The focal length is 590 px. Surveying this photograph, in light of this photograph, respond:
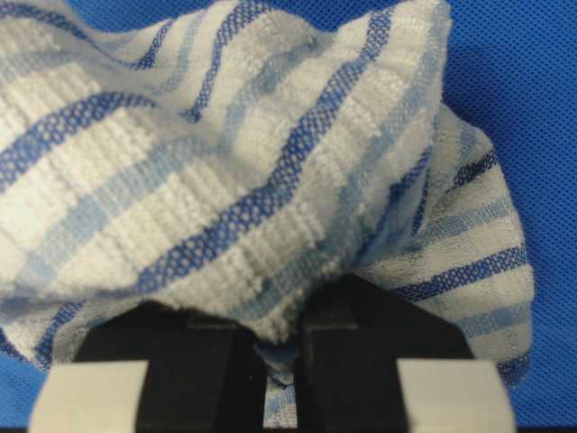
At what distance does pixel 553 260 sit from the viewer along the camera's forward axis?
0.166 metres

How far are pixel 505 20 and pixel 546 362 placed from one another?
98mm

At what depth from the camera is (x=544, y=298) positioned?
0.168 metres

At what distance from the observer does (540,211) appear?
0.537 feet

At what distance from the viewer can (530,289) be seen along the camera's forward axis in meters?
0.159

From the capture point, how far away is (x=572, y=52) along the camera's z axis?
0.158 metres

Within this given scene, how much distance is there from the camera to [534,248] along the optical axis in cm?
16.5

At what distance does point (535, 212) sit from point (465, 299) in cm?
3.3

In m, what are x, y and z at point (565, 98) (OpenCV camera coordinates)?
(0.077, -0.035, 0.160)

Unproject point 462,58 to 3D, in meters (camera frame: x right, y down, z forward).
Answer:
(0.048, -0.045, 0.159)

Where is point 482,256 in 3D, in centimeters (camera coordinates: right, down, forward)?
(5.3, 0.8, 15.8)

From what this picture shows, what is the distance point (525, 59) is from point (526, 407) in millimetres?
104

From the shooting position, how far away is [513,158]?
6.37 inches

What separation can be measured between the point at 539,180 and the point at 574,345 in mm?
50

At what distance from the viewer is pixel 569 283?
0.167 meters

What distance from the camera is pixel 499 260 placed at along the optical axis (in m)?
0.158
